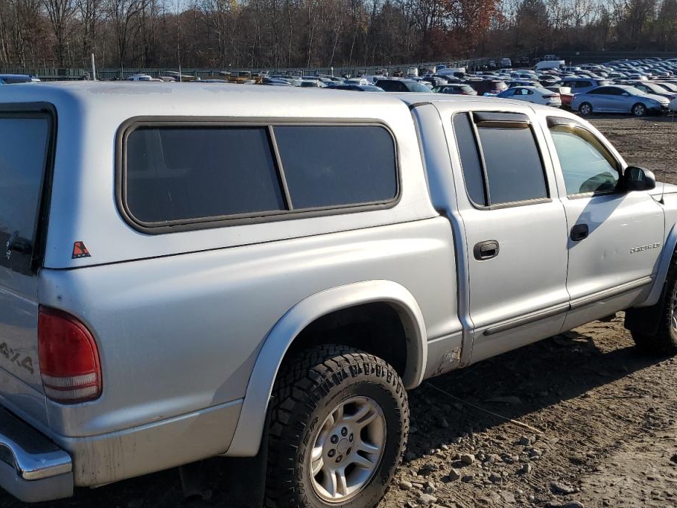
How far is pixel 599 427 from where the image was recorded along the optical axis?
15.7ft

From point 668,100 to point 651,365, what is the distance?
34380mm

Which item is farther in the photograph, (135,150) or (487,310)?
(487,310)

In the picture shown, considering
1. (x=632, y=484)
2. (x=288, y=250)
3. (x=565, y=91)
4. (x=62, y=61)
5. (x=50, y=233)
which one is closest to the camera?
(x=50, y=233)

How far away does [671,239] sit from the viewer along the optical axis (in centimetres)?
566

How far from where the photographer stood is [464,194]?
4.16 metres

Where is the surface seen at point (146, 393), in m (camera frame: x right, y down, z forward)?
(-0.72, 0.53, 2.81)

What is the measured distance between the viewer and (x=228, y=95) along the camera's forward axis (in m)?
3.34

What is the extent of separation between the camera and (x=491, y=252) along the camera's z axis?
166 inches

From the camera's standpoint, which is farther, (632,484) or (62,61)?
(62,61)

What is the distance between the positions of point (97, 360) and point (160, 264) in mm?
424

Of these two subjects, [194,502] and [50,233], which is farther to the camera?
[194,502]

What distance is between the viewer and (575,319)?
496 centimetres

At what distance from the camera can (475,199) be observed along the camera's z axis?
13.9ft

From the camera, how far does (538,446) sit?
177 inches

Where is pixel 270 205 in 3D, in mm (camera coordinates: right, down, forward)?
(-297, -210, 3300)

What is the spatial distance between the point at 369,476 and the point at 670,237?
333 centimetres

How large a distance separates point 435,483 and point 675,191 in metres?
3.30

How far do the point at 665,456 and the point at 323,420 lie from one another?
7.53 ft

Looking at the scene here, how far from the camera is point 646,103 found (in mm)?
35610

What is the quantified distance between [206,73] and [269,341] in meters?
56.5

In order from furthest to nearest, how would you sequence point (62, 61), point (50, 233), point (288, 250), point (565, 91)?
point (62, 61), point (565, 91), point (288, 250), point (50, 233)

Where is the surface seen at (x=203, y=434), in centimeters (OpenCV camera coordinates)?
(-55, 73, 301)
